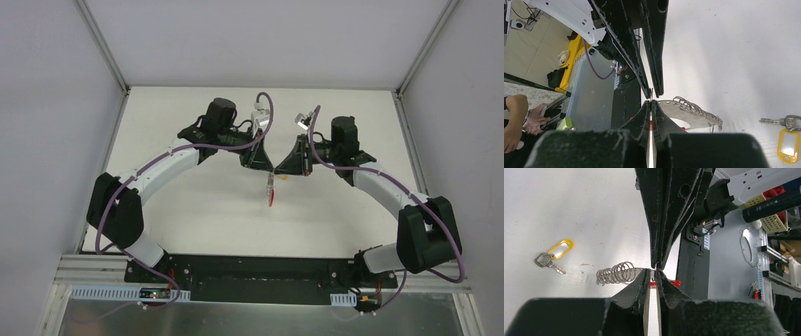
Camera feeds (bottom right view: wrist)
Q1. If I'm looking through this camera, how far away is the single silver key seen at (546, 260)? Reply in plain English.
A1. The estimated depth of the single silver key seen at (546, 260) from the camera is 27.0 cm.

Q2. Kindly provide the distance between the yellow tag seen at (560, 249) and the single silver key seen at (546, 260). Reply in plain English.
A2. The 3D distance between the yellow tag seen at (560, 249) and the single silver key seen at (546, 260) comes to 3.2 cm.

Q3. How wide is the yellow tag seen at (560, 249), so I know how far to open the claw? Reply in plain English.
A3. The real width of the yellow tag seen at (560, 249) is roughly 2.4 cm.

Q4. Compute the depth of the yellow tag seen at (560, 249) in camera coordinates. Reply in plain English.
A4. Measured from the camera, the yellow tag seen at (560, 249) is 28.7 cm away.

